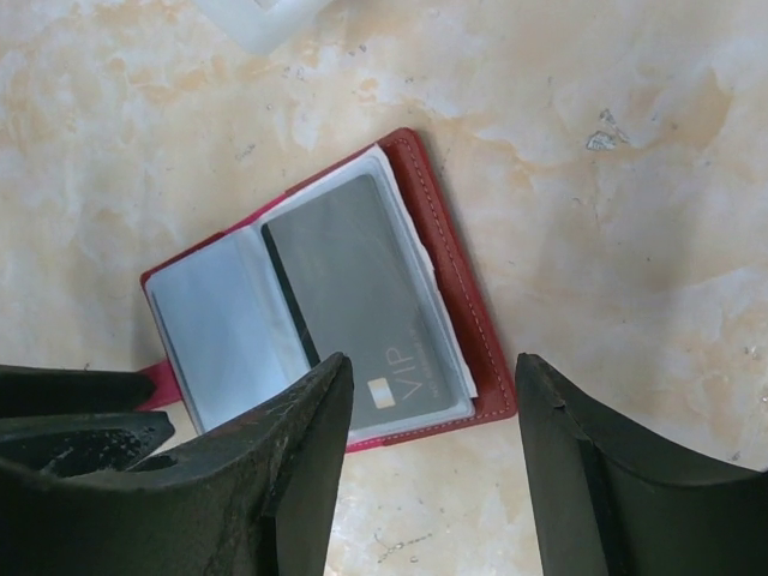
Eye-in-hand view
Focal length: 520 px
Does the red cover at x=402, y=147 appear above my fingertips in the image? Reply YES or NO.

YES

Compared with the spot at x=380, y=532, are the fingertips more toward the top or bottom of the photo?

top

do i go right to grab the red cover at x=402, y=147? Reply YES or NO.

NO

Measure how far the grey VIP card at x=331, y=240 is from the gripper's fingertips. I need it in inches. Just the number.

2.6

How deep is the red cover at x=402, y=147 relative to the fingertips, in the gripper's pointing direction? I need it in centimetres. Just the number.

6.8

